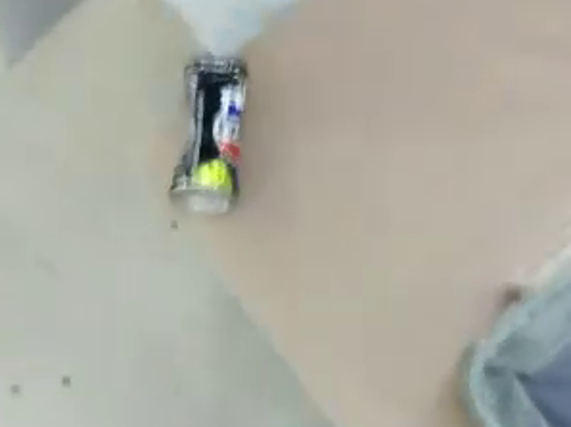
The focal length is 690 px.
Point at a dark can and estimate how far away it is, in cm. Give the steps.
Pixel: (215, 129)
Opposite edges: (202, 211), (217, 56)
Size in the image = √((217 - 202)² + (211 - 56)²) = 156 px
Physical size ≈ 11.9 cm
Depth = focal length · physical size / size in the image = 690 · 11.9 / 156 = 52.6 cm
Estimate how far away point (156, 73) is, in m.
1.632
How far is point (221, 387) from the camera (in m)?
1.447
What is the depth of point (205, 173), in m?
0.485
